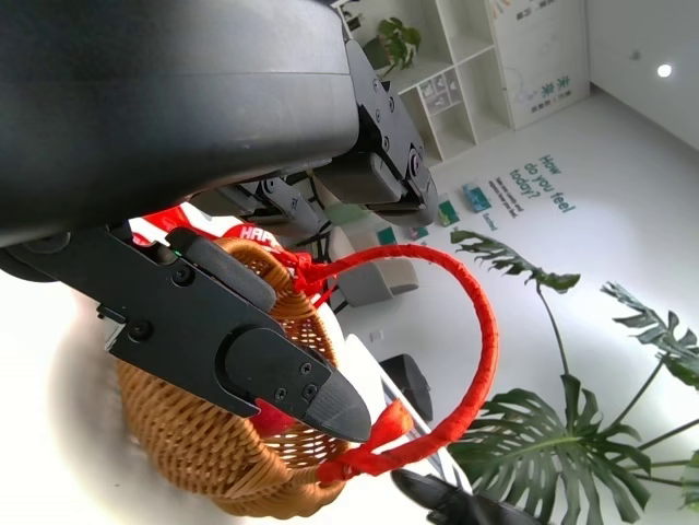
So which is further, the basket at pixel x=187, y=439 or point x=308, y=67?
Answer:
The basket at pixel x=187, y=439
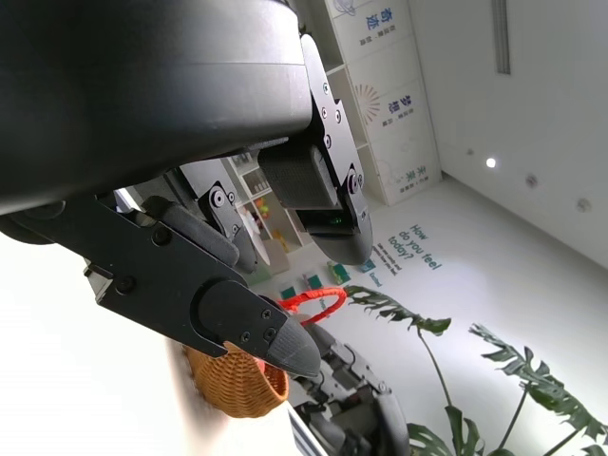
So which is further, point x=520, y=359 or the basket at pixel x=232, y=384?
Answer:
Point x=520, y=359
